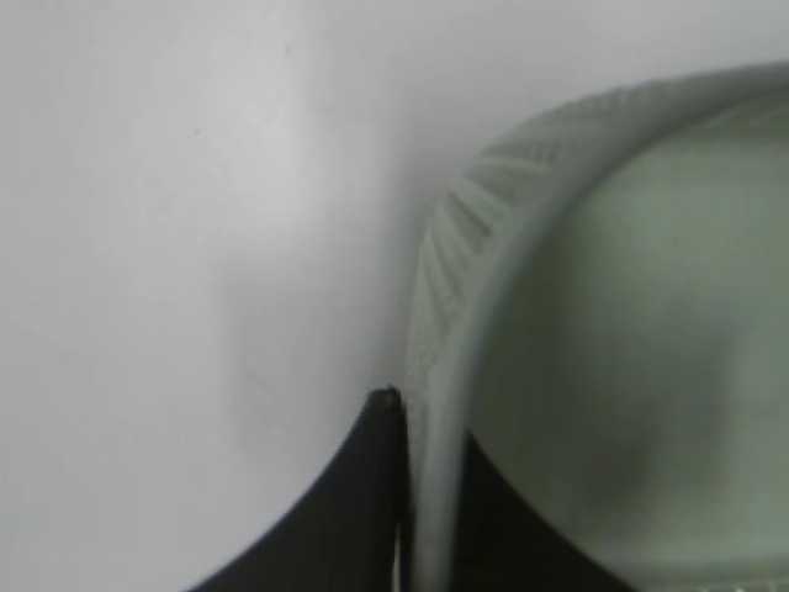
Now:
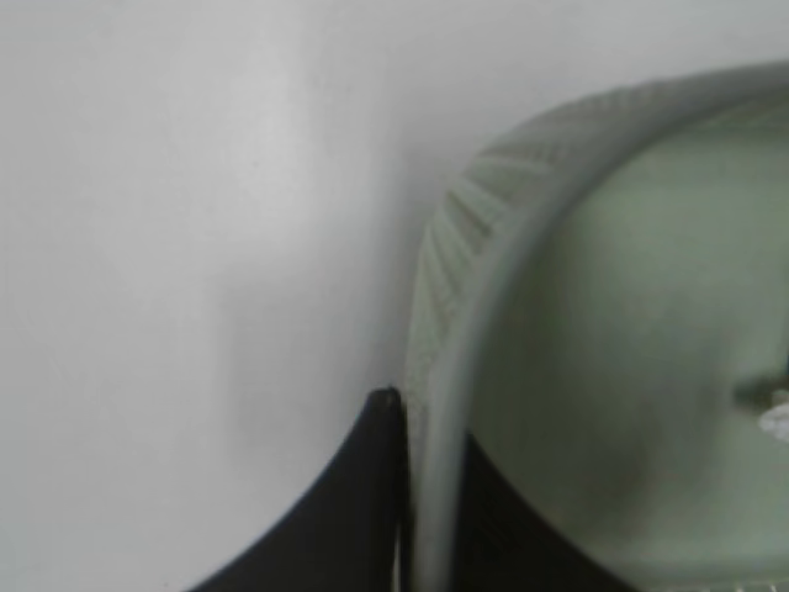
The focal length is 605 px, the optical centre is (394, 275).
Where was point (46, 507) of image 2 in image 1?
[10, 493]
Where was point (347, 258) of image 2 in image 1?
[296, 229]
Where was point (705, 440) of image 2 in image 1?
[669, 401]
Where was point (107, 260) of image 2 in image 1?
[52, 241]
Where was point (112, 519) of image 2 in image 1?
[77, 504]
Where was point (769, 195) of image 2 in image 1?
[724, 144]
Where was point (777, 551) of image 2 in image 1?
[750, 513]
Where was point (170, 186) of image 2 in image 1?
[110, 162]
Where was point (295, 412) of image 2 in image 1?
[254, 389]
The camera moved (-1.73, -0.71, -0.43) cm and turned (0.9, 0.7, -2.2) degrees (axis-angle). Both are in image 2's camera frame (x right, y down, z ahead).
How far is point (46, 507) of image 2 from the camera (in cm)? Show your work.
Match in image 1: (10, 493)
Lens distortion: small
Without the rotation = (10, 493) rotated by (-0.9, -0.7, 2.2) degrees = (-11, 490)
Disparity in x = -11 - 46 = -57 px
Pixels from centre = -11 - 394 = -405 px
Depth = (focal length × move right - pixels from centre × move ahead) / disparity = (605 × (-1.73) - (-405) × (-0.43)) / (-57) = (-1046.65 - 174.15) / (-57) = -1220.8 / (-57) = 21.4 cm
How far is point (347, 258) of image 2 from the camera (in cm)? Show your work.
Match in image 1: (296, 229)
Lens distortion: small
Without the rotation = (296, 229) rotated by (-0.9, -0.7, 2.2) degrees = (290, 235)
Disparity in x = 290 - 347 = -57 px
Pixels from centre = 290 - 394 = -104 px
Depth = (focal length × move right - pixels from centre × move ahead) / disparity = (605 × (-1.73) - (-104) × (-0.43)) / (-57) = (-1046.65 - 44.72) / (-57) = -1091.37 / (-57) = 19.1 cm
